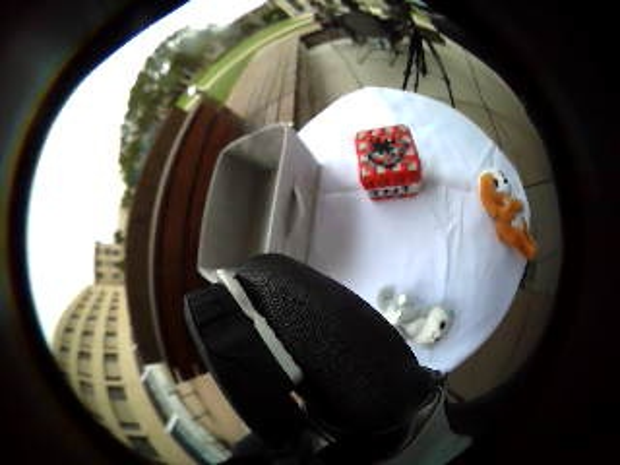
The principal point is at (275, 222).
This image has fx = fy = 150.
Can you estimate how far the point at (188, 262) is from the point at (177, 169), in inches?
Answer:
25.1in
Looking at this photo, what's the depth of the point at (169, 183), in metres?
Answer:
0.843m
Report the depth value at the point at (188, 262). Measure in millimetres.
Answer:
893mm
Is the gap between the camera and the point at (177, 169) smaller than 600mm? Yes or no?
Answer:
no
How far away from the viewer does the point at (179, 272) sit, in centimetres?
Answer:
84.1cm
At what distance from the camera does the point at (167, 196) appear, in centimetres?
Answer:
83.4cm
